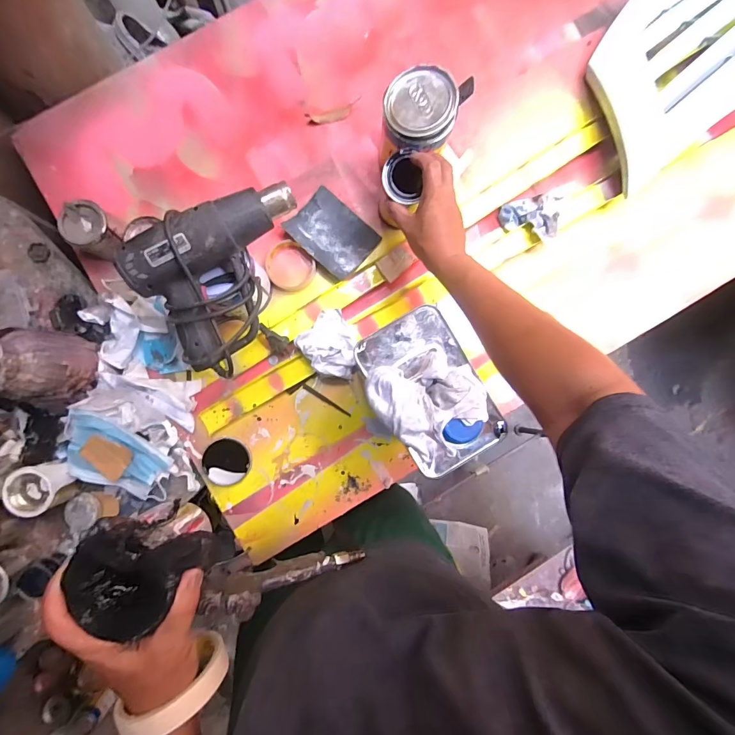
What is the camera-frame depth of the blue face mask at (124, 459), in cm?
59.7
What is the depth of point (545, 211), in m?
0.616
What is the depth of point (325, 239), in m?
0.615
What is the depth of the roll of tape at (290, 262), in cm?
62.5
